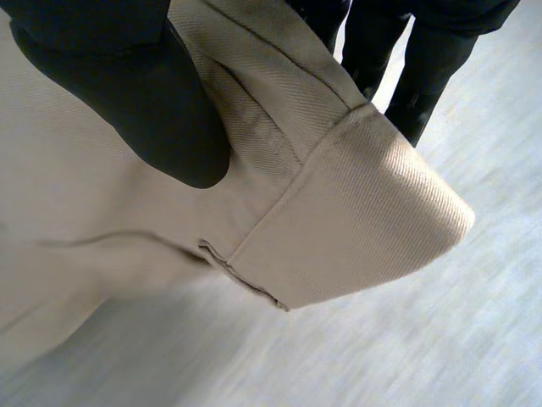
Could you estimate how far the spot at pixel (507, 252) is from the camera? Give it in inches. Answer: Its depth is about 23.6 inches.
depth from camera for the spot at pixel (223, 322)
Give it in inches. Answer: Estimated at 19.1 inches.
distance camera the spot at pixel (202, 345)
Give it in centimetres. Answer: About 47.0 centimetres.
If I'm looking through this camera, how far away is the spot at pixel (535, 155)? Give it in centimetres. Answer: I'd estimate 69.0 centimetres.
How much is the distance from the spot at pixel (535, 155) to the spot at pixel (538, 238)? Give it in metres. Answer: approx 0.186 metres
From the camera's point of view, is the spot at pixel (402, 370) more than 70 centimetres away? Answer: no
